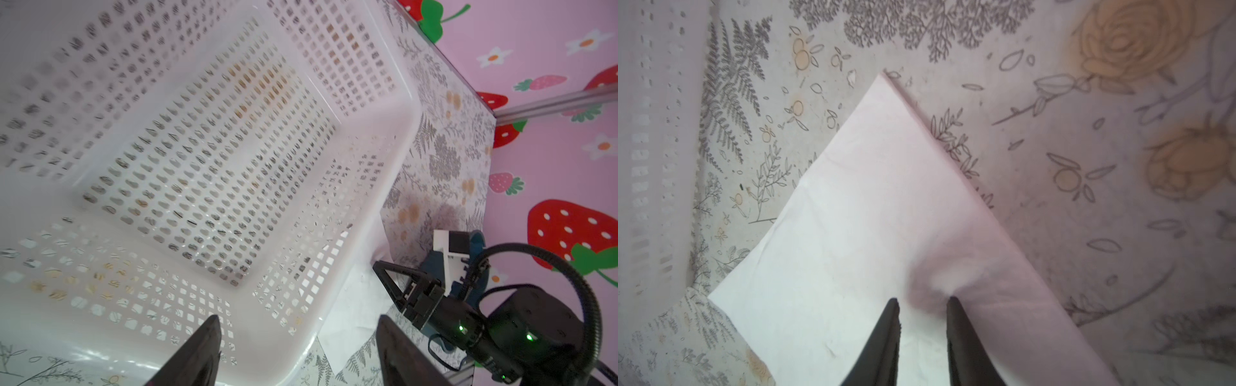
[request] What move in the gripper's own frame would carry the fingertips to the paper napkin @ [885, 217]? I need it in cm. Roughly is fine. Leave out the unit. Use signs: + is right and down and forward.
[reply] -2, -3, +3
